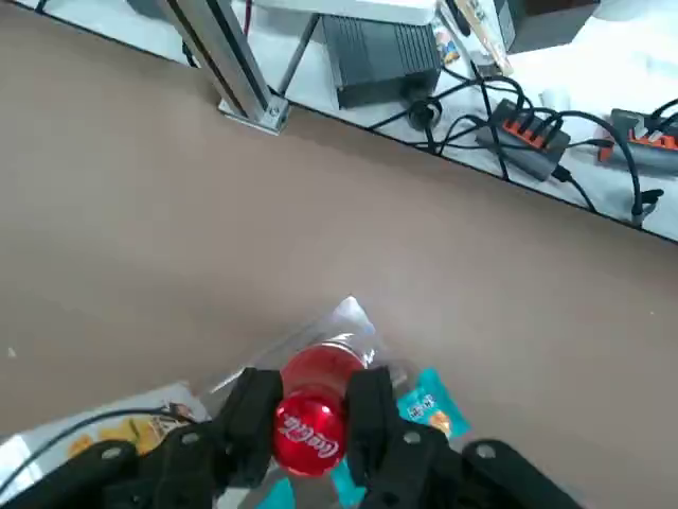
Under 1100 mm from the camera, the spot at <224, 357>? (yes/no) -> yes
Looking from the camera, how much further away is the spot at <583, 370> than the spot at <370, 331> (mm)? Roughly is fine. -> 124 mm
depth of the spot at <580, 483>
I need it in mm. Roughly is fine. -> 432 mm
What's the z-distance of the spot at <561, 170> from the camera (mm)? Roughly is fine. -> 466 mm
